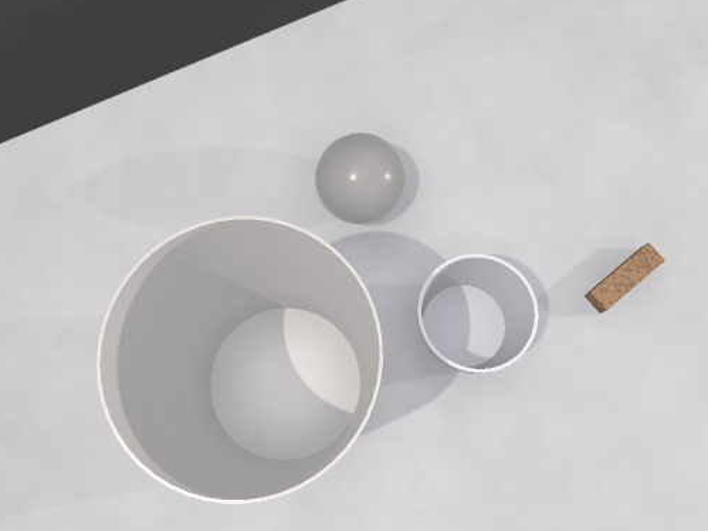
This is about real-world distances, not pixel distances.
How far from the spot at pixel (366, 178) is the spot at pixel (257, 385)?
16.9 cm

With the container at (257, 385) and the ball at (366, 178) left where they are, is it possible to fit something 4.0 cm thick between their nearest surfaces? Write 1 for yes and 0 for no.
1

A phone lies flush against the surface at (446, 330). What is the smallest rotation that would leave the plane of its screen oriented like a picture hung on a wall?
90 degrees

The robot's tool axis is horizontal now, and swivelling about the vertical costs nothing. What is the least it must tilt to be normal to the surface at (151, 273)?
1 degree

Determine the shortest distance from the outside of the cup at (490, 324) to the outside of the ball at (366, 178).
5.9 cm

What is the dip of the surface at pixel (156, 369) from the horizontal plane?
88 degrees

